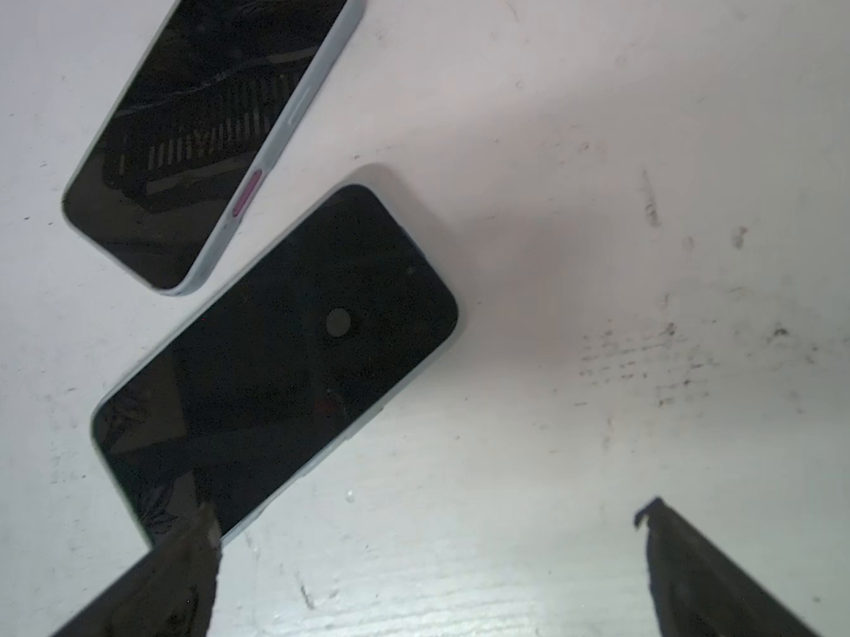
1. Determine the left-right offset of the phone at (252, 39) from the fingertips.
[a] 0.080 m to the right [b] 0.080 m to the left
[b] 0.080 m to the left
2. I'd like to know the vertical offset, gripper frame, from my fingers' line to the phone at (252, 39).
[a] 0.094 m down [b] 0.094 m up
[b] 0.094 m up
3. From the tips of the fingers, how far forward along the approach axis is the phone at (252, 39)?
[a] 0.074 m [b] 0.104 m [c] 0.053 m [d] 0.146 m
[d] 0.146 m
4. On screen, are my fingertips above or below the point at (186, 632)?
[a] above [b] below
[a] above
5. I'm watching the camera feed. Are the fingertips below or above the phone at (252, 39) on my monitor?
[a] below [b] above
[a] below
